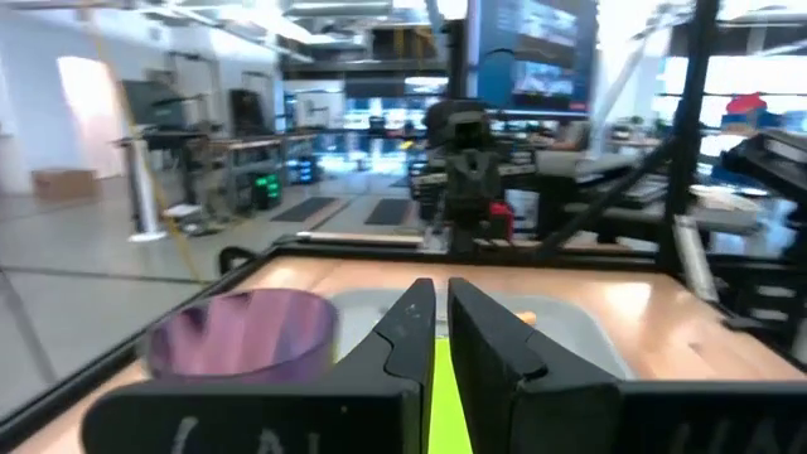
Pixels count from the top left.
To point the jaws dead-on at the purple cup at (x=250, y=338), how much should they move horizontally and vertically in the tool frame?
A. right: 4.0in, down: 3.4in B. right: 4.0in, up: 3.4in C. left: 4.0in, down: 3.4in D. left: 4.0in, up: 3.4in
C.
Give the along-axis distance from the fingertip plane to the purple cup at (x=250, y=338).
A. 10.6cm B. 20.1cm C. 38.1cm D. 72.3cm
A.
